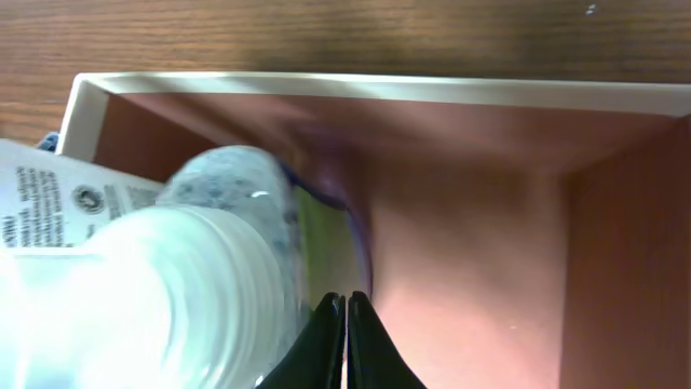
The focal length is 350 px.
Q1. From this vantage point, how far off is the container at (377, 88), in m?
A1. About 0.101 m.

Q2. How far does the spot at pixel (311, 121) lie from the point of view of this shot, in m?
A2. About 0.135 m.

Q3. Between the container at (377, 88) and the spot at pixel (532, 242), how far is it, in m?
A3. About 0.112 m.

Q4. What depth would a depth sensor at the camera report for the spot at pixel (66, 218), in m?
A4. About 0.089 m.

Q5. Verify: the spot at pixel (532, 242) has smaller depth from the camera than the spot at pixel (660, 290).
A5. No.

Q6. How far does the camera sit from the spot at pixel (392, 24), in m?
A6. About 0.197 m.

